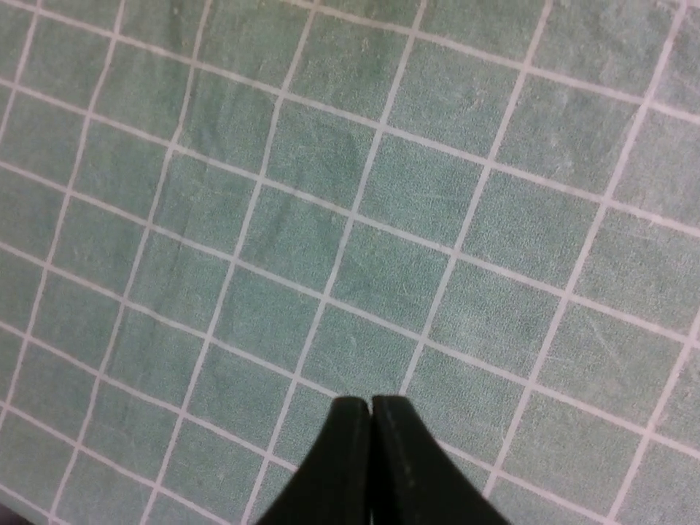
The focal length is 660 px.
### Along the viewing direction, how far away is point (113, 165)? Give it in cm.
32.4 cm

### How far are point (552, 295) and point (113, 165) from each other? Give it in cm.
21.4 cm

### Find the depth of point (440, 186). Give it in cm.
28.2 cm

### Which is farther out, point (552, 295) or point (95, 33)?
point (95, 33)

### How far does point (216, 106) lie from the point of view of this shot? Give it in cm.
30.8 cm

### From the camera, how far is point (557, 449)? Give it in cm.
27.2 cm

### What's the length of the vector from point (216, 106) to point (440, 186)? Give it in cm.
11.1 cm

